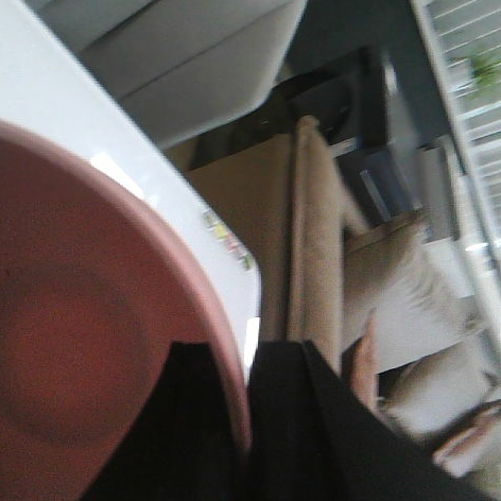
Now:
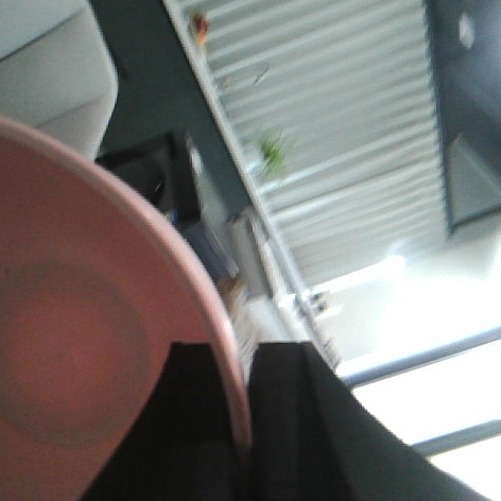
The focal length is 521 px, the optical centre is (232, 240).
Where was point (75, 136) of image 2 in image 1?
[261, 45]
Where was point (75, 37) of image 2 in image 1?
out of view
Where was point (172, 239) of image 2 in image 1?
moved
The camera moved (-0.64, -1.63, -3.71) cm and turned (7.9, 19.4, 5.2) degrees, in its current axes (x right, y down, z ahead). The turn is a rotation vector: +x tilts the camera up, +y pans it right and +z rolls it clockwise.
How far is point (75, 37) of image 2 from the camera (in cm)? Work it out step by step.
Same point in image 1: out of view, so can't triangulate
Depth: about 101.9 cm
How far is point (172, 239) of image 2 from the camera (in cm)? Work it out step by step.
Same point in image 1: it moved, so can't triangulate
Depth: about 10.1 cm
